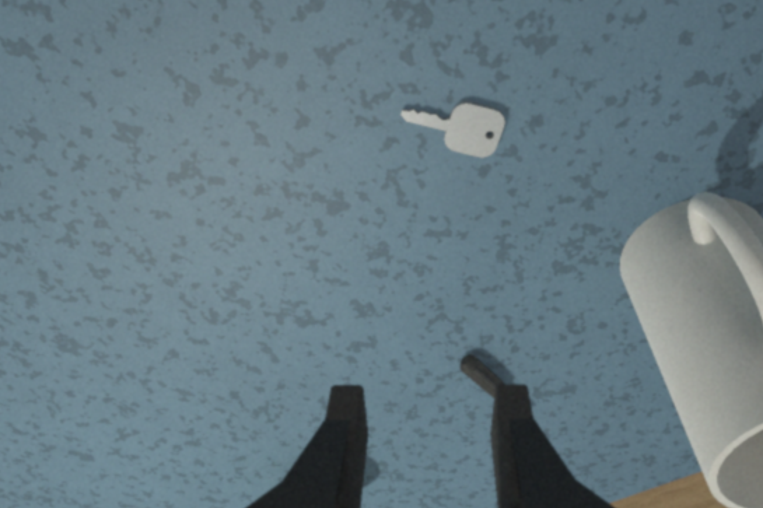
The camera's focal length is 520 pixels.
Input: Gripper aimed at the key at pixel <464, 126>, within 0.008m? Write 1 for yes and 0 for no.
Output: 0
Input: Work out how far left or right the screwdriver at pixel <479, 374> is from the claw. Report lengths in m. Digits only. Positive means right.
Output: +0.028
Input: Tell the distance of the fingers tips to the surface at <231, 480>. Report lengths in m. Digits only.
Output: 0.365
